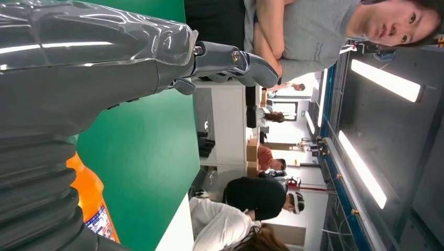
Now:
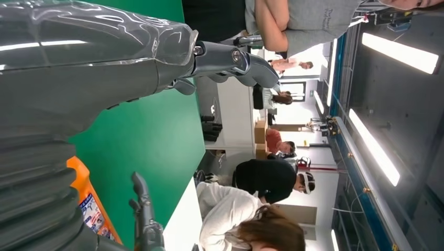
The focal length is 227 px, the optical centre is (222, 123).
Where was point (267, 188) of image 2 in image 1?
[257, 206]
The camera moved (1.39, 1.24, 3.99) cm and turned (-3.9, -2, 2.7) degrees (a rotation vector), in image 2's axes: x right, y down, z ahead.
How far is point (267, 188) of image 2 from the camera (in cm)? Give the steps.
Same point in image 1: (257, 206)
Lens distortion: small
Corrected for the turn = (257, 206) rotated by (3.9, 2, -2.7) degrees = (268, 187)
Parallax in x = 268 - 267 = 1 px, too small to triangulate
Estimated depth: about 199.8 cm
